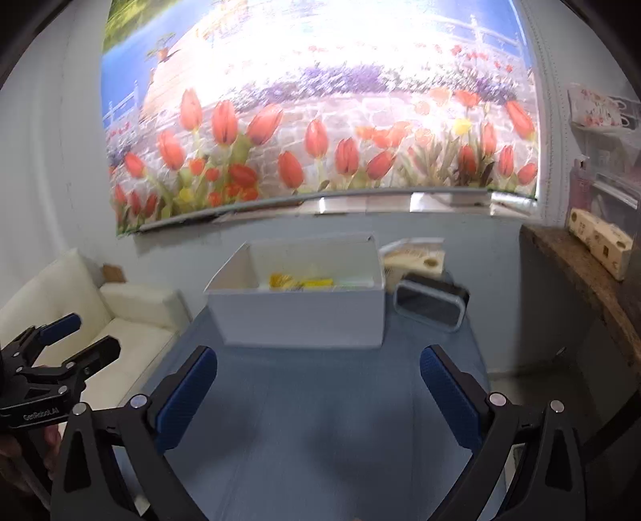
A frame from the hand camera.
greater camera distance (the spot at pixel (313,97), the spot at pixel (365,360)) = spot at pixel (313,97)
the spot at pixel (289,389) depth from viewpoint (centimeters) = 34
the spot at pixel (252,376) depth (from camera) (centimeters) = 37
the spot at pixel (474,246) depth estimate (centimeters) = 59
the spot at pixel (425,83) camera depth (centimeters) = 41
